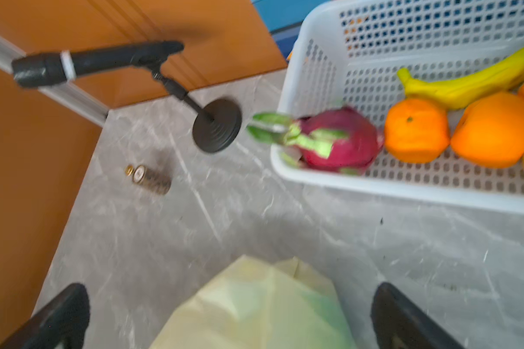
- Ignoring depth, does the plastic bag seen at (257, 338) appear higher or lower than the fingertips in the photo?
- Lower
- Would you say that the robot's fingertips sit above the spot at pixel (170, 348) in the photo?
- Yes
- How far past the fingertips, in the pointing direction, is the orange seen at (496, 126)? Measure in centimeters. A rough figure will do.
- 19 cm
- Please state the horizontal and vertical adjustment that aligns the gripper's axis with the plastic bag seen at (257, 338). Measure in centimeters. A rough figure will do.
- Right by 3 cm / down by 18 cm
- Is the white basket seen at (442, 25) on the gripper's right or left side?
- Right
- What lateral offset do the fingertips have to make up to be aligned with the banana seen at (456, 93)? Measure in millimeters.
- Right by 280 mm
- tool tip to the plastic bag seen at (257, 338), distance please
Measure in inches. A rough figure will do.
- 8 in
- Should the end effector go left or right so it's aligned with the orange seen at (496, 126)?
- Right
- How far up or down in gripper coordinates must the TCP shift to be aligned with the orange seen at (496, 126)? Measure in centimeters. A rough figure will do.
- Down by 4 cm
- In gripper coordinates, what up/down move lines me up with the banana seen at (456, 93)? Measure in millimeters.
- Down by 33 mm
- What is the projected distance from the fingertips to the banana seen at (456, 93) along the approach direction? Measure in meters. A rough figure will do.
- 0.27 m
